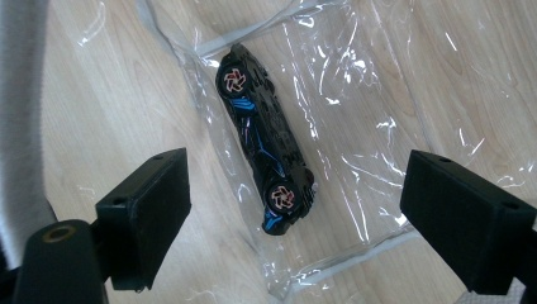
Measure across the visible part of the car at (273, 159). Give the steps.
Physical size ~ 14.9 cm
Endpoints: (236, 45), (294, 222)
Size in pixels = sqrt((294 - 236)**2 + (222 - 45)**2) = 186 px
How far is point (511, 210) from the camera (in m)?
0.063
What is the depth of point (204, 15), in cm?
26.1
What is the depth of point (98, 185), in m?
0.254
